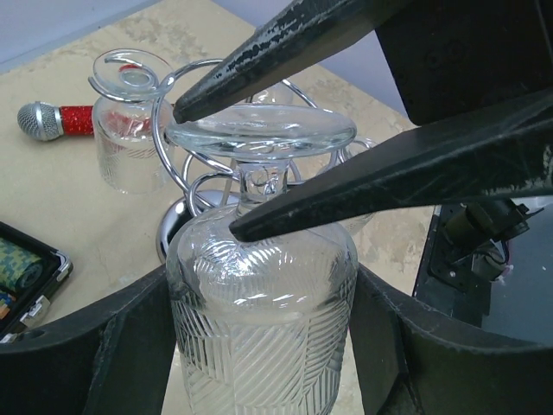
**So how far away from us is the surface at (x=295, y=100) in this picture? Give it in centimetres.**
66.6 centimetres

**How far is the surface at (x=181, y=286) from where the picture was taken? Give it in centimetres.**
10.1 centimetres

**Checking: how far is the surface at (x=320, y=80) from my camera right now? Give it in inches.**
28.8 inches

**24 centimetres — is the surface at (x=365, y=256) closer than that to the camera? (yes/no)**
no

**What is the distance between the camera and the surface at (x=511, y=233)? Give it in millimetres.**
477 millimetres

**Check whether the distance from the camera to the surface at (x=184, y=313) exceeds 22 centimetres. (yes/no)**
no

